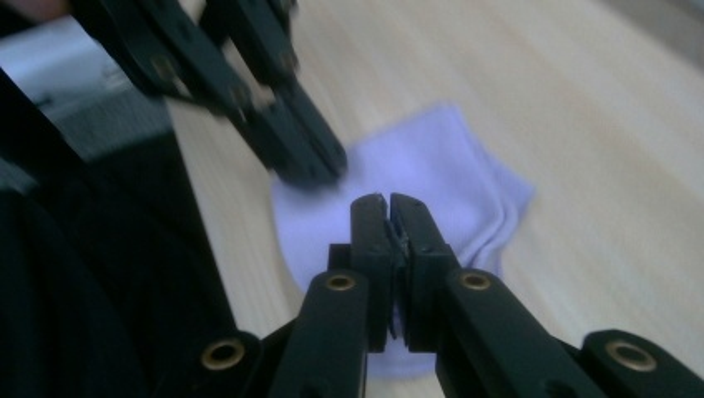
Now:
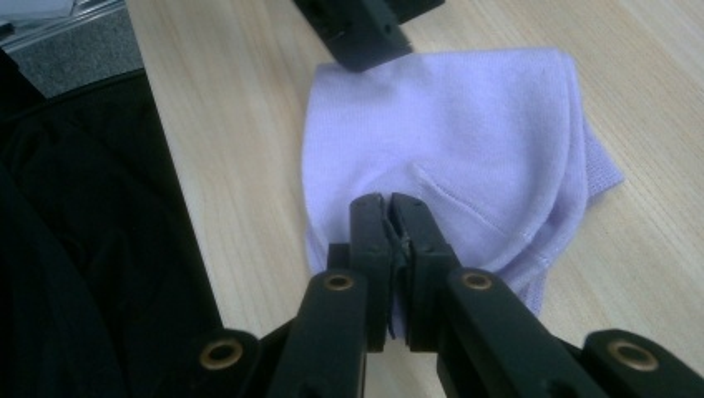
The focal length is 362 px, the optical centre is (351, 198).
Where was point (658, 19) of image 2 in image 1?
[581, 68]
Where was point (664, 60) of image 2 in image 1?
[589, 100]
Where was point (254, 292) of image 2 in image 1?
[263, 304]
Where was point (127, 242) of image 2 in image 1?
[155, 281]
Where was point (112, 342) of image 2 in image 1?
[141, 371]
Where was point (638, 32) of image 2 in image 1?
[566, 79]
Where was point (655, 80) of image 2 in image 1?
[582, 116]
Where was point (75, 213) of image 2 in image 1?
[111, 257]
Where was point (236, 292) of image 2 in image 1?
[248, 305]
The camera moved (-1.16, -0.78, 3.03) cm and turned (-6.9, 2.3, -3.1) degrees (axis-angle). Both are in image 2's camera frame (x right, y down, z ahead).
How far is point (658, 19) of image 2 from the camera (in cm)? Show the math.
Same point in image 1: (581, 68)
Lens distortion: small
Without the rotation = (581, 68) rotated by (6.9, -2.3, 3.1) degrees = (580, 33)
Parallax in x = 580 - 658 = -78 px
Pixels from centre = 580 - 351 = 229 px
Depth = (focal length * move right - pixels from centre * move ahead) / parallax = (362 * (-1.16) - 229 * 3.03) / (-78) = (-419.92 - 693.87) / (-78) = -1113.79 / (-78) = 14.3 cm
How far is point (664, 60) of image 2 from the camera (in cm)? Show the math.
Same point in image 1: (589, 100)
Lens distortion: small
Without the rotation = (589, 100) rotated by (6.9, -2.3, 3.1) degrees = (583, 68)
Parallax in x = 583 - 664 = -81 px
Pixels from centre = 583 - 351 = 232 px
Depth = (focal length * move right - pixels from centre * move ahead) / parallax = (362 * (-1.16) - 232 * 3.03) / (-81) = (-419.92 - 702.96) / (-81) = -1122.88 / (-81) = 13.9 cm
